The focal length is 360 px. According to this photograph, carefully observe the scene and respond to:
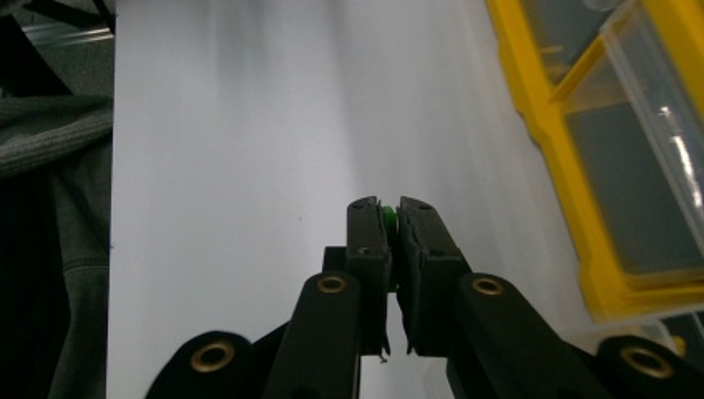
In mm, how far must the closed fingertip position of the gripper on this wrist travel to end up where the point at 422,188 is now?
136

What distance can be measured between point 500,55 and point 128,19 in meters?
0.307

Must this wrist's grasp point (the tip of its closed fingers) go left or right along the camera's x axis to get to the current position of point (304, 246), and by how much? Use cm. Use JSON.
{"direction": "left", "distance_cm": 3.9}

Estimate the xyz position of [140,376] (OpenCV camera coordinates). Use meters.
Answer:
(-0.127, 0.107, 0.216)

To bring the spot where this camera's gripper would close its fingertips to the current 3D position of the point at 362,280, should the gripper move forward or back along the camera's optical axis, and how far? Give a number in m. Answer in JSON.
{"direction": "back", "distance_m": 0.038}

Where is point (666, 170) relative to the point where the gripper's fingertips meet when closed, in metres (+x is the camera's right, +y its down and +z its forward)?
(0.114, -0.018, 0.028)

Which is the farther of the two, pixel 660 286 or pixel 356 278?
pixel 660 286

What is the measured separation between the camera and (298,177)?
0.250 m

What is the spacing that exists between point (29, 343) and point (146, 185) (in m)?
0.170

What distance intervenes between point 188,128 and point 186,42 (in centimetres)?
8.2

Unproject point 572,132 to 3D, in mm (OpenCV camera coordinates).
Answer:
(134, -41, 218)

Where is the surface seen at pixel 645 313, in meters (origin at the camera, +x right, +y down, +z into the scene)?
(0.151, 0.059, 0.184)

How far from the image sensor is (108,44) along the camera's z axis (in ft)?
3.412

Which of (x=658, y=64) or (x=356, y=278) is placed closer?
(x=356, y=278)

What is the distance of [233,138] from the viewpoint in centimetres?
26.3

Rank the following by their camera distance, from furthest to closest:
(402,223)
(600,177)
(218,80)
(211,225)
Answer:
(218,80) > (211,225) > (600,177) > (402,223)

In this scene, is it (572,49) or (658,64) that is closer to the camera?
(658,64)

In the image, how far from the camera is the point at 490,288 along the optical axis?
0.068m

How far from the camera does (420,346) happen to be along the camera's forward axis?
0.248ft

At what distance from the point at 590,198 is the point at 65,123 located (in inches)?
19.61

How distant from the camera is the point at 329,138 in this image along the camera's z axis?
258 mm

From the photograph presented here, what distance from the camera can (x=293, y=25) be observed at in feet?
0.964

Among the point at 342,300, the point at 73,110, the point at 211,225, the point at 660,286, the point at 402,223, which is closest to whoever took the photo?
the point at 342,300

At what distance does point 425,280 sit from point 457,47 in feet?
0.824

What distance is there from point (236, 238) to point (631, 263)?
0.747 ft

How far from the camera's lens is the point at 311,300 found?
64 mm

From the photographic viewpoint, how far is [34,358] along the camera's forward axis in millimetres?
286
